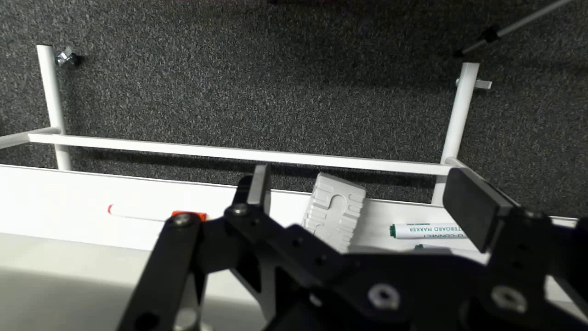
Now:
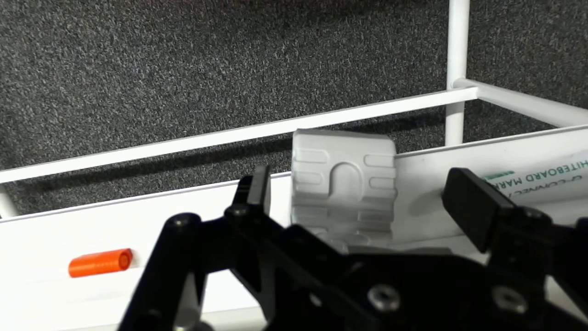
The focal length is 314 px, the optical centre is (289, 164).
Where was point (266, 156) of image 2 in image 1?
[283, 178]
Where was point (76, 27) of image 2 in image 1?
[165, 42]
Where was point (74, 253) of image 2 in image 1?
[173, 208]
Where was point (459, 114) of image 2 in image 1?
[443, 184]
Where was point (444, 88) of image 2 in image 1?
[439, 161]
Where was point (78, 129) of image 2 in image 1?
[140, 117]
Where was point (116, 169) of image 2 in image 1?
[159, 156]
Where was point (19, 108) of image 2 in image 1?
[100, 89]
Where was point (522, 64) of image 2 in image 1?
[508, 157]
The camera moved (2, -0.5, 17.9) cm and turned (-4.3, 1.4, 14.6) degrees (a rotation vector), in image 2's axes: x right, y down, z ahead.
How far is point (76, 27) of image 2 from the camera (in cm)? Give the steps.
Same point in image 1: (165, 42)
Lens distortion: small
With the camera's turn undone = (165, 42) rotated by (4.3, -1.4, -14.6) degrees = (121, 51)
Shift in x = 121 - 76 = 45 px
Pixels from centre = 121 - 289 = -168 px
Depth = (focal length × move right - pixels from centre × move ahead) / shift = (314 × 2 - (-168) × 17.9) / 45 = (628 - (-3007.2)) / 45 = 3635.2 / 45 = 80.8 cm
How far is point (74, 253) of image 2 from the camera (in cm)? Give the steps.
Same point in image 1: (173, 208)
Lens distortion: small
With the camera's turn undone = (173, 208) rotated by (4.3, -1.4, -14.6) degrees = (178, 213)
Shift in x = 178 - 74 = 104 px
Pixels from centre = 178 - 289 = -111 px
Depth = (focal length × move right - pixels from centre × move ahead) / shift = (314 × 2 - (-111) × 17.9) / 104 = (628 - (-1986.9)) / 104 = 2614.9 / 104 = 25.1 cm
